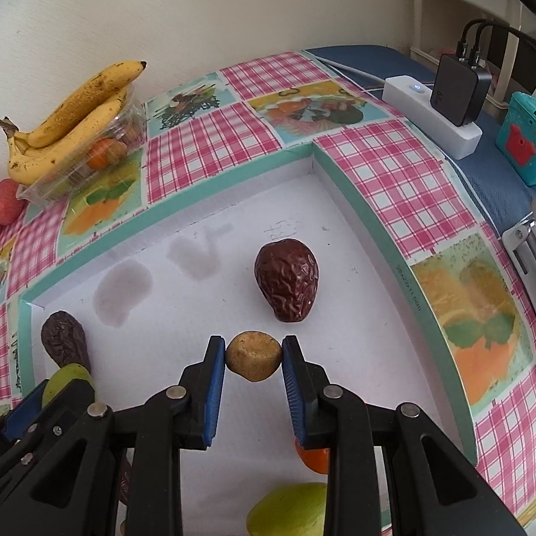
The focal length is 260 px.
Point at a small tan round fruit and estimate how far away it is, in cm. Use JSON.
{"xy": [254, 359], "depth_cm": 11.1}
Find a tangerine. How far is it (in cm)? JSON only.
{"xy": [313, 458], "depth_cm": 9.5}
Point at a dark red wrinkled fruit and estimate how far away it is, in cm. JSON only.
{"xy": [288, 280], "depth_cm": 12.8}
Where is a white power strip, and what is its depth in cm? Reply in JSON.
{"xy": [433, 116], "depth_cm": 16.4}
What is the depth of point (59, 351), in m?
0.146
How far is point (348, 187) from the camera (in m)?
0.144
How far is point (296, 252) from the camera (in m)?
0.130
